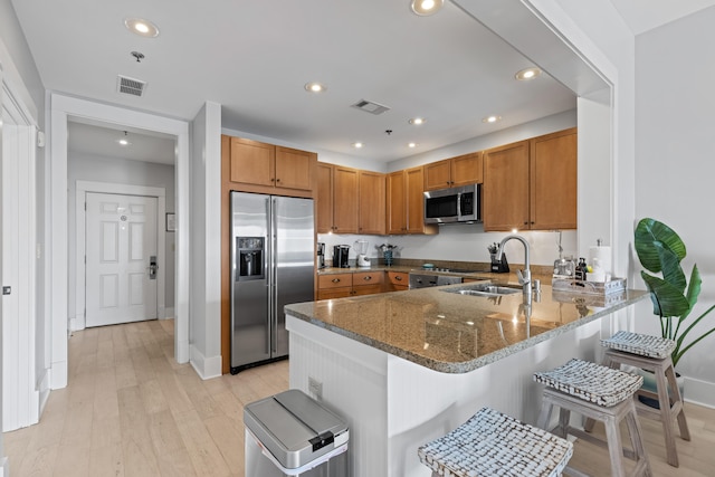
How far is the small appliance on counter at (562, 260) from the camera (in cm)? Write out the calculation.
Edges: (562, 231), (556, 278)
Real size ~ 33.8 cm
Size in pixels = sqrt((562 - 556)**2 + (278 - 231)**2) = 47 px
Focal length ~ 340 px
Depth = focal length * real size / size in pixels = 340 * 33.8 / 47 = 244.5 cm
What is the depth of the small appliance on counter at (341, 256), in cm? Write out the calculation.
Edges: (341, 244), (341, 268)
Real size ~ 31.9 cm
Size in pixels = 268 - 244 = 24 px
Depth = focal length * real size / size in pixels = 340 * 31.9 / 24 = 451.9 cm
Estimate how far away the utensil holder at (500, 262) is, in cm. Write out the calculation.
Edges: (496, 242), (500, 273)
Real size ~ 35.1 cm
Size in pixels = sqrt((500 - 496)**2 + (273 - 242)**2) = 31 px
Depth = focal length * real size / size in pixels = 340 * 35.1 / 31 = 385.0 cm
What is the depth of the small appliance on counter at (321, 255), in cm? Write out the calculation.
Edges: (320, 242), (320, 268)
Real size ~ 36.1 cm
Size in pixels = 268 - 242 = 26 px
Depth = focal length * real size / size in pixels = 340 * 36.1 / 26 = 472.1 cm
